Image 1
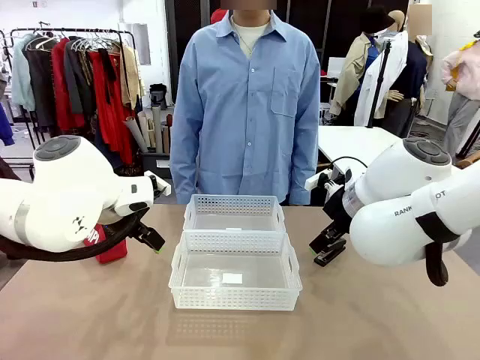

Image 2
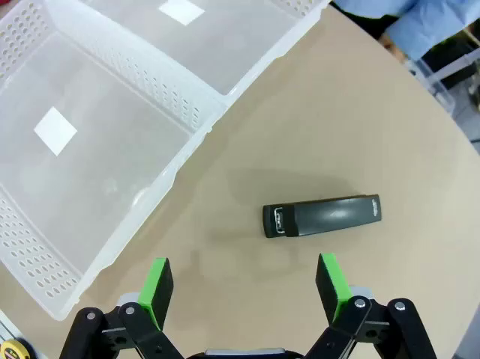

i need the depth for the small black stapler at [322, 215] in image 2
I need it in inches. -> approximately 8.7 inches
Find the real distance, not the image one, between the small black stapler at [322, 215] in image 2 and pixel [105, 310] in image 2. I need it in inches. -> approximately 9.0 inches
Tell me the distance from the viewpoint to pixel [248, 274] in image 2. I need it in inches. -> approximately 10.1 inches
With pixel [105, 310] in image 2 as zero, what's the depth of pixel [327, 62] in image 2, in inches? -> approximately 3.1 inches
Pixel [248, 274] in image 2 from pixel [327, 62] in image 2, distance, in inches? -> approximately 10.5 inches
